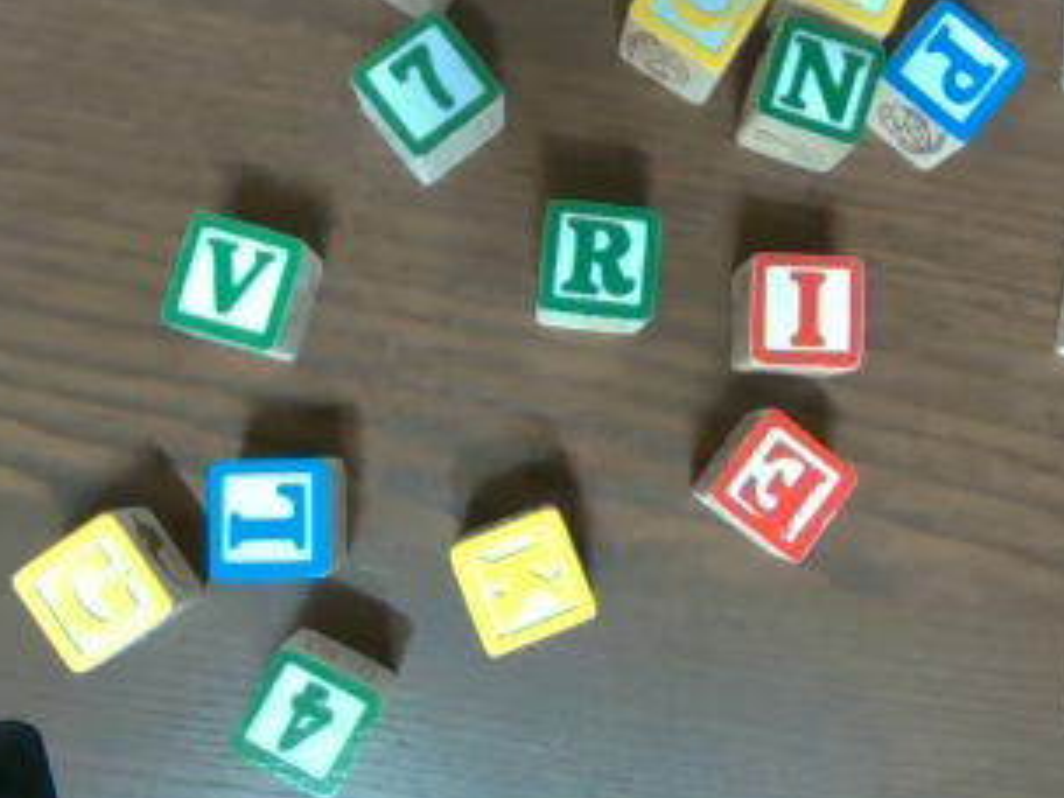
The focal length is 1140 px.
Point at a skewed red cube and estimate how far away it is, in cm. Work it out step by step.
Pixel: (778, 488)
Edge pixels: (725, 445), (828, 524)
Apparent size = sqrt((828 - 725)^2 + (524 - 445)^2) = 130 px
Physical size ≈ 3.4 cm
Depth = focal length * physical size / apparent size = 1140 * 3.4 / 130 = 29.8 cm
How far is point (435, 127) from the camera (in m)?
0.30
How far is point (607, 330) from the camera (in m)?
0.32
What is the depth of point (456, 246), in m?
0.33
